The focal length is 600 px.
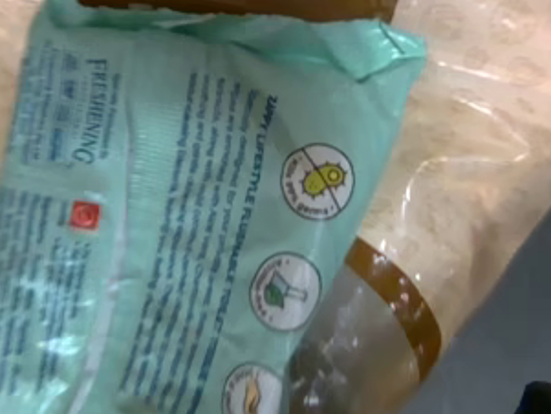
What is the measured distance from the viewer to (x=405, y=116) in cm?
11.0

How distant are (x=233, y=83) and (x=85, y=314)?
0.170ft

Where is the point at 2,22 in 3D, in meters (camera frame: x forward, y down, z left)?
(0.127, -0.041, 0.061)

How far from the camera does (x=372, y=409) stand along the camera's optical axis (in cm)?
12.1

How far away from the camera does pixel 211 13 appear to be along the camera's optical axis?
0.365 feet

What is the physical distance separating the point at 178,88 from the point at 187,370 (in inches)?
2.00

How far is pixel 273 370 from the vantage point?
0.10m

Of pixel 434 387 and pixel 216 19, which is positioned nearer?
pixel 216 19

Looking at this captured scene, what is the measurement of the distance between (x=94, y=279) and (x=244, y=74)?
48 millimetres

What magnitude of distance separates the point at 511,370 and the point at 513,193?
46 millimetres

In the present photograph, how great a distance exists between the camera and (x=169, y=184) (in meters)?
0.11

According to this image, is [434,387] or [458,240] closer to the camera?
[458,240]

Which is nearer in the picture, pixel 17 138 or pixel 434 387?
pixel 17 138

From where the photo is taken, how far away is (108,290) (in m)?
0.11

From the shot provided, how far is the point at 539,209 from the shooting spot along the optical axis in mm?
123

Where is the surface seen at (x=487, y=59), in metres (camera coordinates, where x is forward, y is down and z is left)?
(0.112, -0.027, -0.038)

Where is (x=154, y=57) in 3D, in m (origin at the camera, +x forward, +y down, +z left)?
(0.108, -0.028, 0.022)

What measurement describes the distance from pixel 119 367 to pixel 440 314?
0.210 ft

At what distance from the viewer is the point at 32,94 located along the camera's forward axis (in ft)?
0.38

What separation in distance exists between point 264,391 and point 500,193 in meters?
0.06

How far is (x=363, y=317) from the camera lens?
117mm
